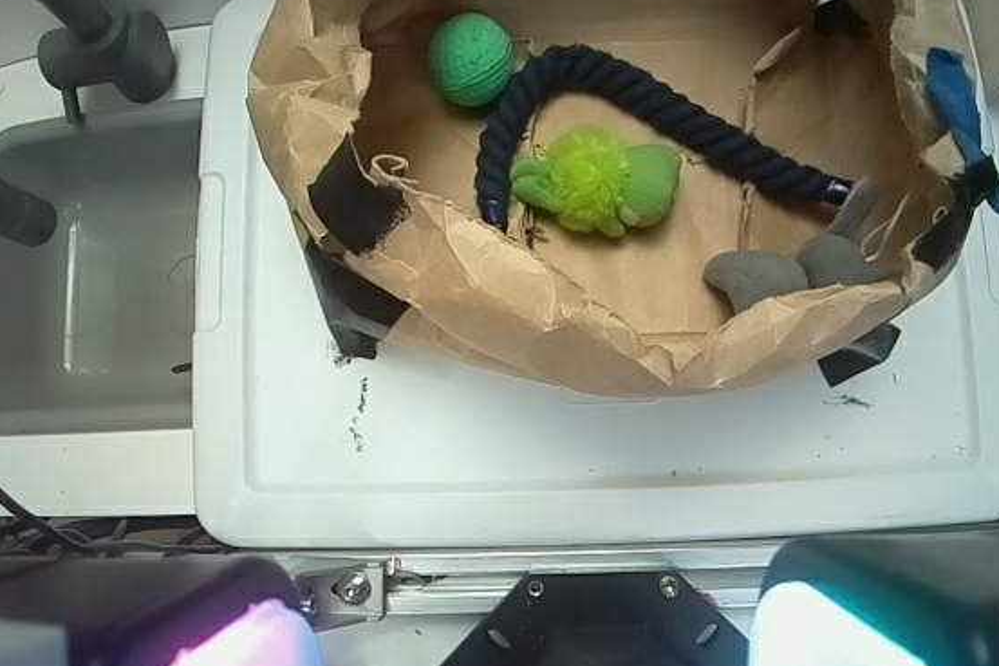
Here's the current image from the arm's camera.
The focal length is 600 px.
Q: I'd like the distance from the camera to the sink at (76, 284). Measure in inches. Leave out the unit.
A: 14.6
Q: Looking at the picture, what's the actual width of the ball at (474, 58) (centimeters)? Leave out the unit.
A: 3.9
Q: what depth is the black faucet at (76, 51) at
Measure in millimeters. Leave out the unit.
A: 290
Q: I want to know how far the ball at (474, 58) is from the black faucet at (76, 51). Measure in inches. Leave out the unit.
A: 8.6
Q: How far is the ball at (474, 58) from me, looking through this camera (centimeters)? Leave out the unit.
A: 26.4
